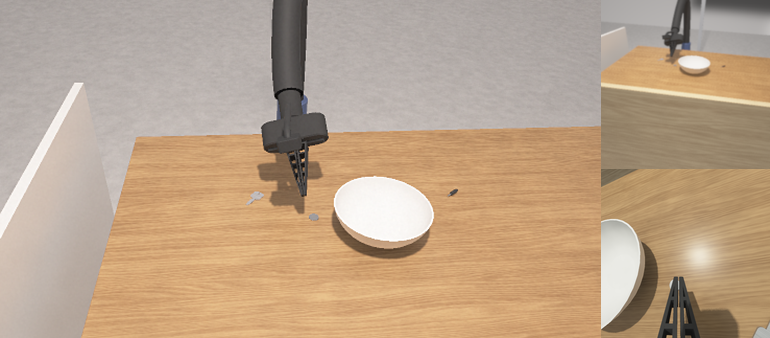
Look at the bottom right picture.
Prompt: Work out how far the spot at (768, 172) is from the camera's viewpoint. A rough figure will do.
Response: 20 cm

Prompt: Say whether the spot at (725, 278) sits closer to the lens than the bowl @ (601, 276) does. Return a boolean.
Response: True

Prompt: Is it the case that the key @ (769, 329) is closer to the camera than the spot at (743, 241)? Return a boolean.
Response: True

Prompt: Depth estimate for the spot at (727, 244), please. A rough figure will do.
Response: 17 cm

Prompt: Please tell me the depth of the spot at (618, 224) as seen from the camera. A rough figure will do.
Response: 17 cm

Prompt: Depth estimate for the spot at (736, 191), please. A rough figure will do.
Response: 20 cm

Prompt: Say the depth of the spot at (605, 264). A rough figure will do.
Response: 21 cm

